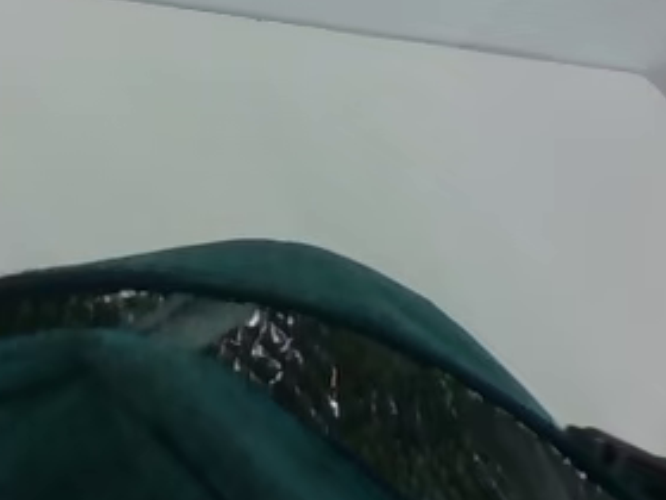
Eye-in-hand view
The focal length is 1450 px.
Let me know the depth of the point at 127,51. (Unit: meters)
0.605
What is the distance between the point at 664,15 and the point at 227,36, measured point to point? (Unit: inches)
13.4
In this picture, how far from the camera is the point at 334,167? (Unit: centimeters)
66.6
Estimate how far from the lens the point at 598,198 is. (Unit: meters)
0.828
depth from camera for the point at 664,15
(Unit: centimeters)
90.1
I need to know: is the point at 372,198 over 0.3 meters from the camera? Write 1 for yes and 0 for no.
1
